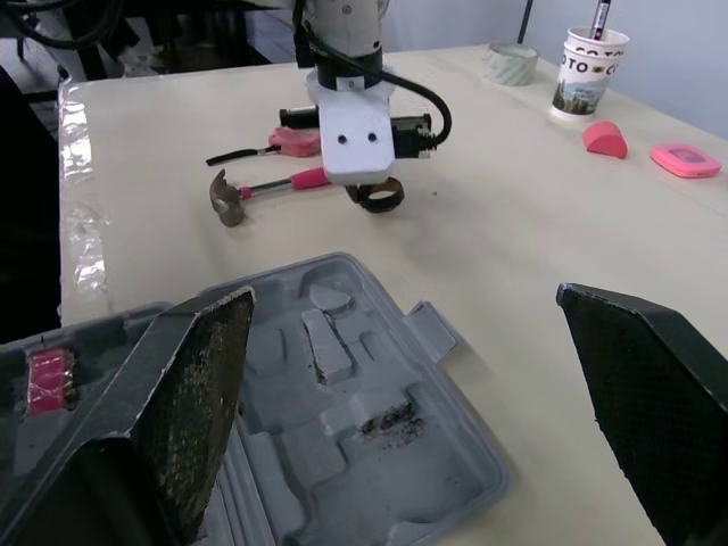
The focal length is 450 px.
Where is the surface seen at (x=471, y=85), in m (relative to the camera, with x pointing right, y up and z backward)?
(0.162, 0.289, -0.671)

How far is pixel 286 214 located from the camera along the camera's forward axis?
0.398 m

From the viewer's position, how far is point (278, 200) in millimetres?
411

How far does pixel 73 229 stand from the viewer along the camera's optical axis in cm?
38.6

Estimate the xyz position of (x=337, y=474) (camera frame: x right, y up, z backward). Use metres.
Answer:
(-0.014, -0.101, -0.224)

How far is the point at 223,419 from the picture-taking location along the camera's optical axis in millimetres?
81

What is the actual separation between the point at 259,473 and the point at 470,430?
11.0cm

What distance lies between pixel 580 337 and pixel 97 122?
0.610 m

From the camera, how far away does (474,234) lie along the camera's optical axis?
0.387 metres

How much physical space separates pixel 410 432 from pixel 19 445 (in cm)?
20.0

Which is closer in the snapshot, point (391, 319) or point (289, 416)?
point (289, 416)

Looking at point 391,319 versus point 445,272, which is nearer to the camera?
point 391,319

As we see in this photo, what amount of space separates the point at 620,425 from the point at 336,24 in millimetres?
262

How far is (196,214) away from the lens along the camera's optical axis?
398mm

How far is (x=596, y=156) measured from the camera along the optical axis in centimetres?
52.1

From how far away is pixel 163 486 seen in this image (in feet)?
0.193

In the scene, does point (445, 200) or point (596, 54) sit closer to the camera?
point (445, 200)

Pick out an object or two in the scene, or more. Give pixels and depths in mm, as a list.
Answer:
- white paper cup (589,77): 533 mm
